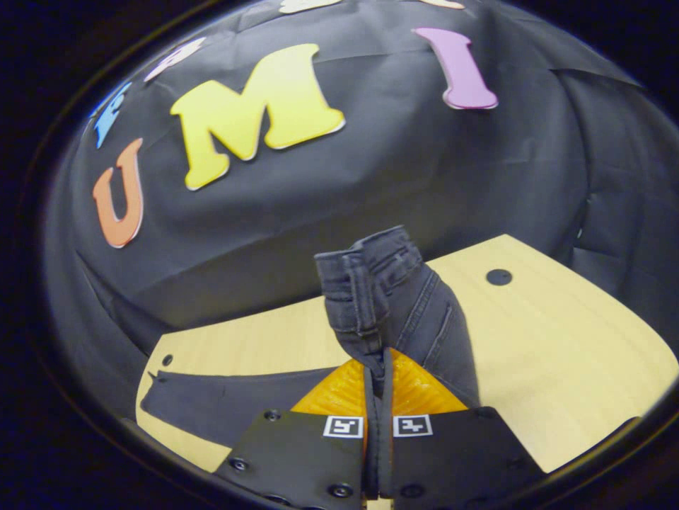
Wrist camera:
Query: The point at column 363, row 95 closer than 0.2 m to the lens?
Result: nope
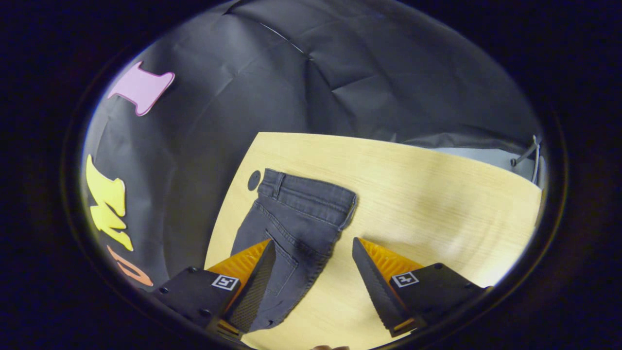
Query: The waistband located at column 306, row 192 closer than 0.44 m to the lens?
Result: yep
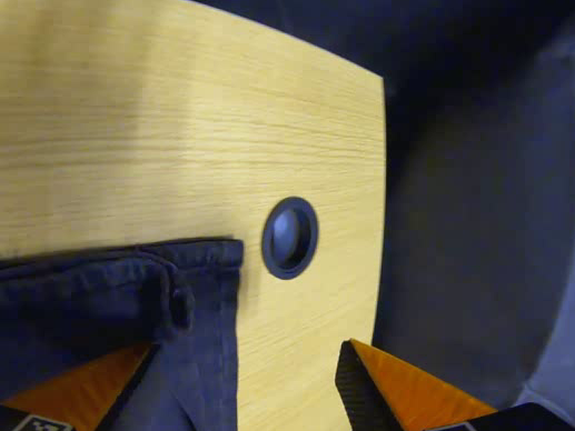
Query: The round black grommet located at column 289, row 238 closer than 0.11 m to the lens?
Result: nope
